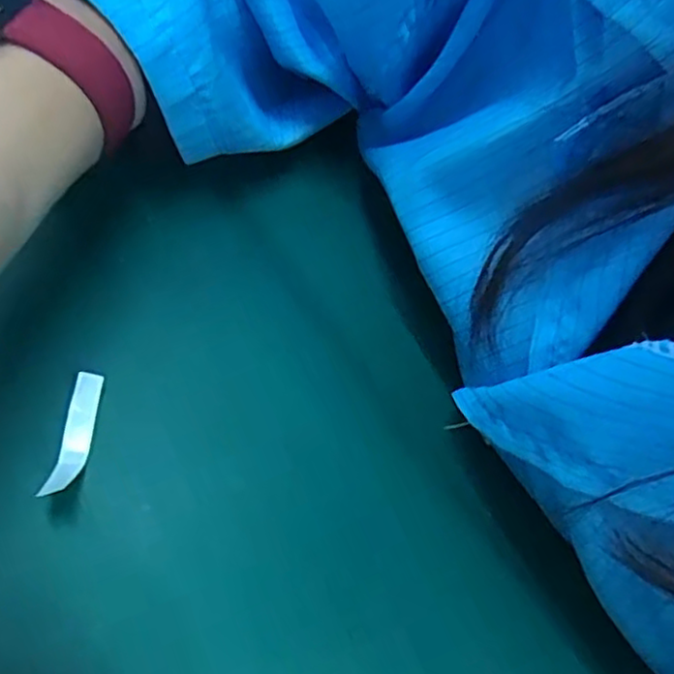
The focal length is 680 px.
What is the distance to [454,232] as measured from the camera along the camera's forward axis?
224 millimetres

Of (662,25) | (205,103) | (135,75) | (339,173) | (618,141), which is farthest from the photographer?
(339,173)

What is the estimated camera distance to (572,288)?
19.7 centimetres

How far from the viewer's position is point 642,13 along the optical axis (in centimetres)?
16.5

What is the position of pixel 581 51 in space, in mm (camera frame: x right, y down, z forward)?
(63, -73, 183)

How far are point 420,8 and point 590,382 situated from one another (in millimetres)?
138

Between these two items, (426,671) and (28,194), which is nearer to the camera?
(28,194)

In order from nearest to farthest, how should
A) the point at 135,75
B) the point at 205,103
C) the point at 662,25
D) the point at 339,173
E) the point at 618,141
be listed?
the point at 662,25 < the point at 618,141 < the point at 135,75 < the point at 205,103 < the point at 339,173

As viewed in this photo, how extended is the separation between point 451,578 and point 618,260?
0.365 ft

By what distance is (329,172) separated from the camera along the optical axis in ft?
0.958

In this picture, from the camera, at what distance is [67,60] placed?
193mm

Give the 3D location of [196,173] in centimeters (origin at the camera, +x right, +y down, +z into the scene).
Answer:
(-5.4, -6.2, 26.4)

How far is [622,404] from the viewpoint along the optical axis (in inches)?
6.71

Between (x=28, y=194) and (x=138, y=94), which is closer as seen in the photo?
(x=28, y=194)

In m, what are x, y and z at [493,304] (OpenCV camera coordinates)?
(0.048, -0.010, 0.214)

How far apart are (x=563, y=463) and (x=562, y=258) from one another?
5.8 cm

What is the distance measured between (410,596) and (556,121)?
148 millimetres

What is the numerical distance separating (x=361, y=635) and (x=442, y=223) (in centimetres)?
13.4

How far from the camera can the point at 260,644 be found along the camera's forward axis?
200 millimetres

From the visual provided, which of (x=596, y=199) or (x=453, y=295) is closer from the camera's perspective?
(x=596, y=199)

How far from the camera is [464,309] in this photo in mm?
221

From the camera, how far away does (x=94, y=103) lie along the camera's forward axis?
0.664 ft

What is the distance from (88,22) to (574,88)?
0.137 m
